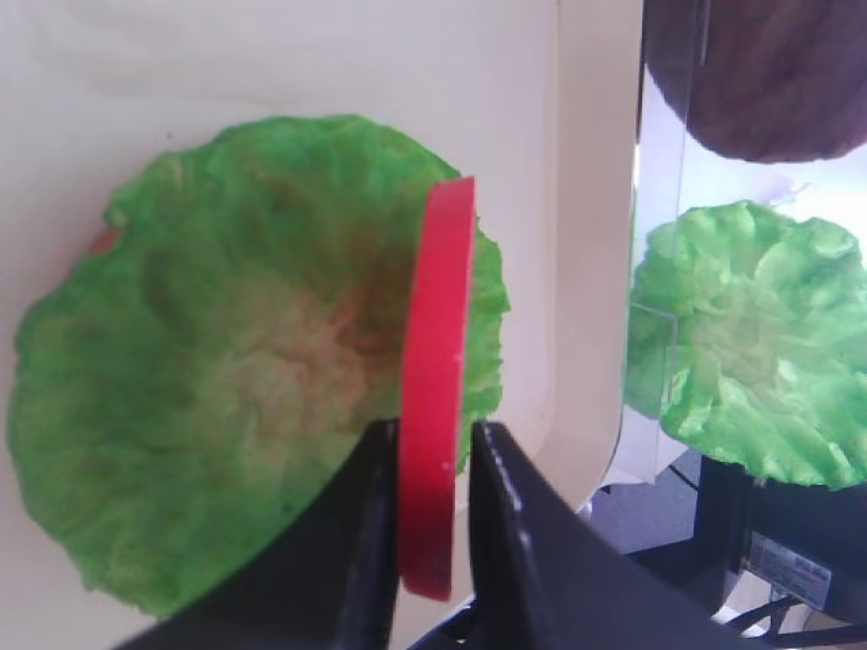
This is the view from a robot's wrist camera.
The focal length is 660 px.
Input: The lettuce @ (232, 393) — how far ahead of the fingertips along the approach axis?
A) 0.02 m B) 0.04 m C) 0.06 m D) 0.09 m
Output: A
Input: how far left-right is the lettuce @ (232, 393) relative to the hand
A) 0.04 m left B) 0.04 m right
Output: A
Input: How far away from the fingertips is the tomato slice @ (436, 408)?
A) 0.03 m B) 0.01 m C) 0.02 m D) 0.06 m
Output: A
